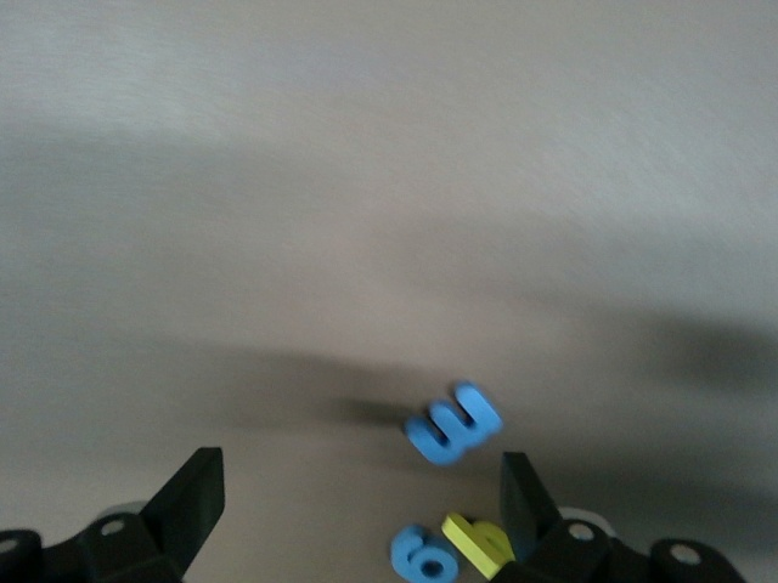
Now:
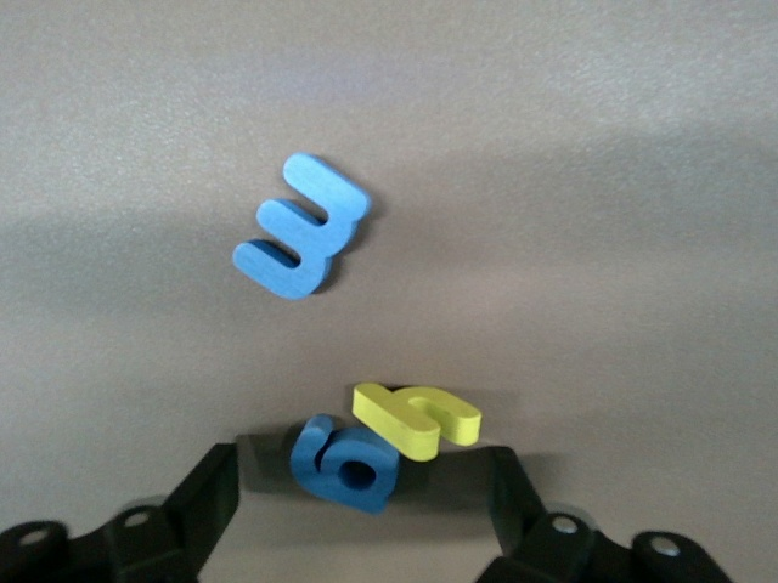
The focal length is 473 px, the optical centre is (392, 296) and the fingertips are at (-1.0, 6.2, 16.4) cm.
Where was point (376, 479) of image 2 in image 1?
[443, 572]
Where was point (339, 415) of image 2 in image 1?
[431, 528]
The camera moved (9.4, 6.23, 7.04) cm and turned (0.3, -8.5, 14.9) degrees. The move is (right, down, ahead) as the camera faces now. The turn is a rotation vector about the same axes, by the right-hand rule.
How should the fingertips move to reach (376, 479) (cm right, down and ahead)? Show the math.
In image 1: (443, 572)
Lens distortion: small
Without the rotation = (443, 572) rotated by (-0.3, 8.5, -14.9) degrees = (589, 554)
Shift in x = 589 - 376 = 213 px
Pixels from centre = 589 - 392 = 197 px
Depth = (focal length · move right - pixels from centre · move ahead) / shift = (473 · 9.4 - 197 · 7.04) / 213 = (4446.2 - 1386.88) / 213 = 3059.32 / 213 = 14.4 cm
Right of the camera = (x - centre x) · depth / focal length = (376 - 392) · 14.4 / 473 = -0.5 cm
Down from the camera = (y - centre y) · depth / focal length = (479 - 296) · 14.4 / 473 = 5.6 cm
From the fingertips = (right, down, depth) - fingertips = (-0.5, 5.6, 14.4) - (-1.0, 6.2, 16.4) = (0.5, -0.6, -2.0) cm
If I closed now, would that point be between the fingertips? yes
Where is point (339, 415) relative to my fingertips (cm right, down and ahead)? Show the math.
In image 1: (431, 528)
Lens distortion: small
Without the rotation = (431, 528) rotated by (-0.3, 8.5, -14.9) degrees = (564, 511)
Shift in x = 564 - 339 = 225 px
Pixels from centre = 564 - 392 = 172 px
Depth = (focal length · move right - pixels from centre · move ahead) / shift = (473 · 9.4 - 172 · 7.04) / 225 = (4446.2 - 1210.88) / 225 = 3235.32 / 225 = 14.4 cm
Right of the camera = (x - centre x) · depth / focal length = (339 - 392) · 14.4 / 473 = -1.6 cm
Down from the camera = (y - centre y) · depth / focal length = (415 - 296) · 14.4 / 473 = 3.6 cm
From the fingertips = (right, down, depth) - fingertips = (-1.6, 3.6, 14.4) - (-1.0, 6.2, 16.4) = (-0.6, -2.6, -2.0) cm
If I closed now, would that point be between the fingertips? no
